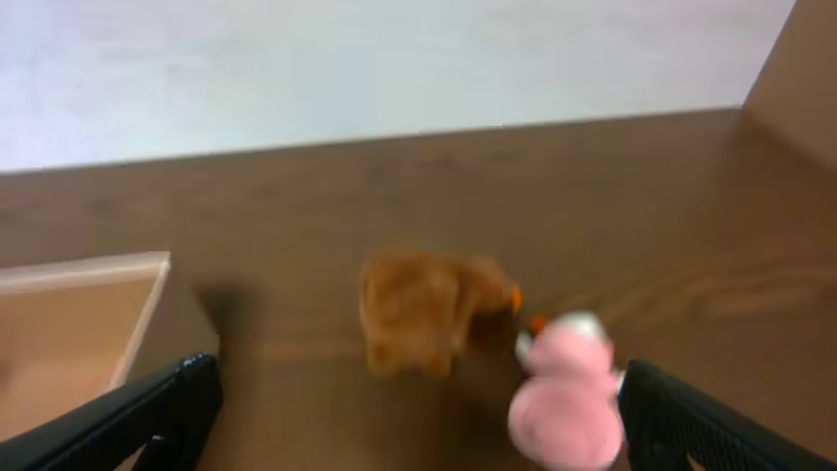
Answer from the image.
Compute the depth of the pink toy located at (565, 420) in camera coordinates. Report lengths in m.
0.252
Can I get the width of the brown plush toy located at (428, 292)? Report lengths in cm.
11.0
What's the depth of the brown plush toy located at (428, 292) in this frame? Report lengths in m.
0.291
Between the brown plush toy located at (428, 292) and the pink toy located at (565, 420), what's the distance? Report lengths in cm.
11.5
